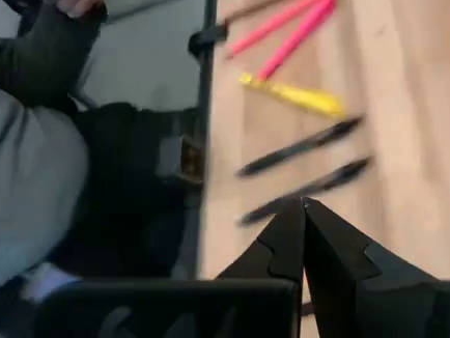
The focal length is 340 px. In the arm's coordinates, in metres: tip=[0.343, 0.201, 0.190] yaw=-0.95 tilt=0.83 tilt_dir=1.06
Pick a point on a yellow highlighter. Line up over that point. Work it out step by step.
Yellow highlighter: at (313, 100)
Where the gripper would land: (381, 253)
Error right in the picture: about -0.047 m
Error up in the picture: about 0.144 m
Picture right, in the arm's axes = (cos(yaw), sin(yaw)) = (cos(-0.95), sin(-0.95)) = (0.582, -0.813)
Picture up, in the arm's axes = (-sin(yaw), cos(yaw)) = (0.813, 0.582)
Move = error right * picture right + error up * picture up = -0.047 * (0.582, -0.813) + 0.144 * (0.813, 0.582) = (0.090, 0.122) m
New position = tip + move = (0.343, 0.201) + (0.090, 0.122) = (0.433, 0.323) m
Distance to move = sqrt(0.090^2 + 0.122^2) = 0.152 m
Lined up to begin with (within 0.02 m)? 0.152 >= 0.02, so no
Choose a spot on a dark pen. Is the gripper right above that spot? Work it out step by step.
Dark pen: at (341, 130)
Where the gripper would land: (381, 253)
Error right in the picture: about -0.022 m
Error up in the picture: about 0.110 m
Picture right, in the arm's axes = (cos(yaw), sin(yaw)) = (cos(-0.95), sin(-0.95)) = (0.582, -0.813)
Picture up, in the arm's axes = (-sin(yaw), cos(yaw)) = (0.813, 0.582)
Move = error right * picture right + error up * picture up = -0.022 * (0.582, -0.813) + 0.110 * (0.813, 0.582) = (0.077, 0.082) m
New position = tip + move = (0.343, 0.201) + (0.077, 0.082) = (0.420, 0.283) m
Distance to move = sqrt(0.077^2 + 0.082^2) = 0.112 m
Lined up (within 0.02 m)? 0.112 >= 0.02, so no
